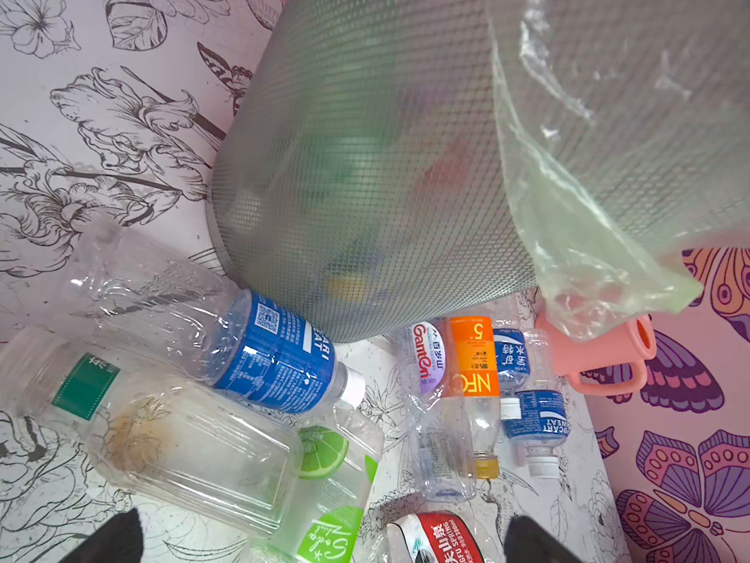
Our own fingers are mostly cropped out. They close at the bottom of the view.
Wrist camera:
Whether the blue label @ (281,368) is to the gripper's right. Reply YES or NO.
NO.
Is the yellow cap @ (486,464) on the gripper's right or left side? Reply in plain English.
Right, no doubt.
How far forward must the end effector still travel before its fingertips come level with the yellow cap @ (486,464)? Reply in plain English.
About 20.5 cm, forward only.
Checking: how far is the blue label @ (281,368) from my camera right now? Reply in plain English.
Estimated at 23.9 cm.
